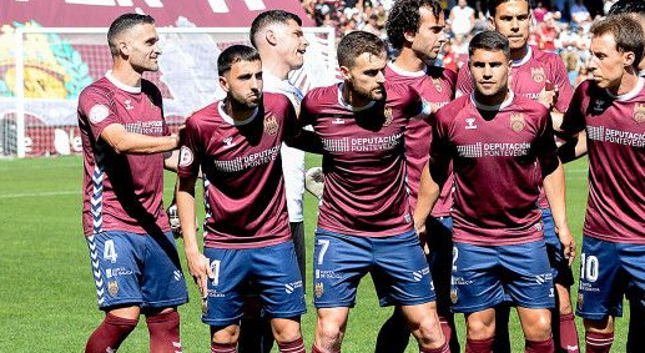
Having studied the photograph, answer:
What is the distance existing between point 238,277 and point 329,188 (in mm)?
607

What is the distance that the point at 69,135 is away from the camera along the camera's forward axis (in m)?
30.7

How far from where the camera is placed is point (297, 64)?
819cm

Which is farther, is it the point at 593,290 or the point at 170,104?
the point at 170,104

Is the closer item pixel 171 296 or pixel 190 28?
pixel 171 296

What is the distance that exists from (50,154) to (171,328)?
2309cm

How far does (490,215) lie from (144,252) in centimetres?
165

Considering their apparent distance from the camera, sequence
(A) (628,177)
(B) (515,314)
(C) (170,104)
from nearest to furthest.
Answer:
1. (A) (628,177)
2. (B) (515,314)
3. (C) (170,104)

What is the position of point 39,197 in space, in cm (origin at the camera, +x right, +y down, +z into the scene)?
(-367, 27, 2132)

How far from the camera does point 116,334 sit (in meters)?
7.72

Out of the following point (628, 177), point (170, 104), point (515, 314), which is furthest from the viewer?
point (170, 104)

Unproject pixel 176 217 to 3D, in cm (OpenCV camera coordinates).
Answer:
(-69, 20, 777)

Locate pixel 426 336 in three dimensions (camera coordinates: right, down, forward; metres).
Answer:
(0.48, 0.74, 7.58)

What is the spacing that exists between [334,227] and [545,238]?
1.51 meters

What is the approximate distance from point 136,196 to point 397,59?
168cm

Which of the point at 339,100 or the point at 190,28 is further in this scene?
the point at 190,28

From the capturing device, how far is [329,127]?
24.8 feet

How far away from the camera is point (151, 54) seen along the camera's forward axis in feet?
25.2

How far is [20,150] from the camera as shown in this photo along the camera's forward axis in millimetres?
30103

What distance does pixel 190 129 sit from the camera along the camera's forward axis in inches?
290

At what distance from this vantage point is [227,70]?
24.0 ft

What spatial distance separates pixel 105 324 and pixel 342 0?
30.4 m

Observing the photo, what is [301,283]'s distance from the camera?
7564 millimetres
